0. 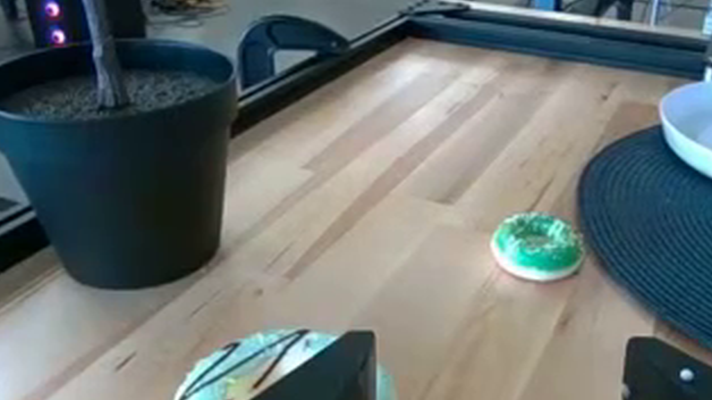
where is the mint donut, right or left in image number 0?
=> Right.
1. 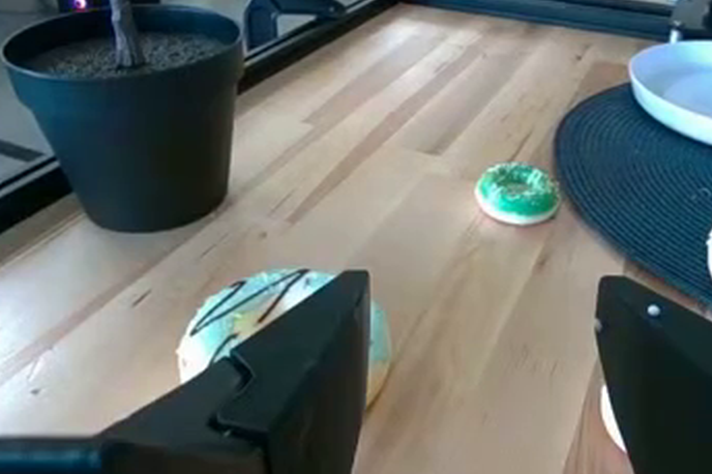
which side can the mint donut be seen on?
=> Right.
